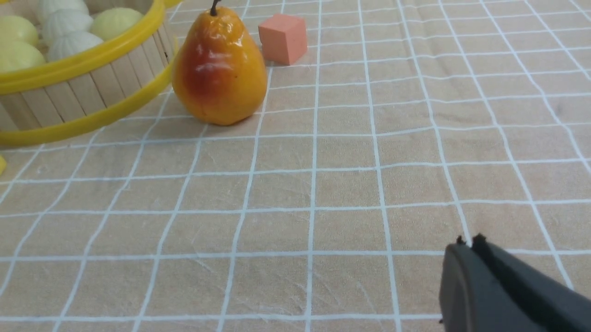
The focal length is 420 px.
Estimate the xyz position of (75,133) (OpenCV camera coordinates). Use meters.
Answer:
(-0.208, -0.037, 0.382)

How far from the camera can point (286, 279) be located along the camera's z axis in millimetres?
253

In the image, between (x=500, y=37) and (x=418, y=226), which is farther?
(x=500, y=37)

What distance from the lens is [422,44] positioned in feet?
1.441

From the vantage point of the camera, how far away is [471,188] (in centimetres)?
28.7

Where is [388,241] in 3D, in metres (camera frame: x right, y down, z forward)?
(0.052, 0.042, 0.262)

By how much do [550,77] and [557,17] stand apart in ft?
0.403

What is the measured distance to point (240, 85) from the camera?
13.46 inches

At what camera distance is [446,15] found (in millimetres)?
478

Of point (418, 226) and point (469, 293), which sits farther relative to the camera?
point (418, 226)

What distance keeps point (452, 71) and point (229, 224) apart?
0.840 ft

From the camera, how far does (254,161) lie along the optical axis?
330 mm

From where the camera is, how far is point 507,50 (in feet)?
1.352

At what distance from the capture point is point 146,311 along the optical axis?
248mm

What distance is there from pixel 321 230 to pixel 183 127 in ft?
0.573

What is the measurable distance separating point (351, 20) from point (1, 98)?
36.0 centimetres

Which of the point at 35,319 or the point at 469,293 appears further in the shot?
the point at 35,319

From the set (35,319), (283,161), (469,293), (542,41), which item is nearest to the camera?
(469,293)

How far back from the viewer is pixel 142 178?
0.327 meters

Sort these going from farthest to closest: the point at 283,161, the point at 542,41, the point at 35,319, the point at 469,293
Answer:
the point at 542,41
the point at 283,161
the point at 35,319
the point at 469,293

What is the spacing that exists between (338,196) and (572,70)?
25.6 cm

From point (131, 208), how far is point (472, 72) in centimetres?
31.9

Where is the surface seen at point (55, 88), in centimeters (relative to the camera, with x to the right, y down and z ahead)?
(-21.0, -7.2, 35.4)
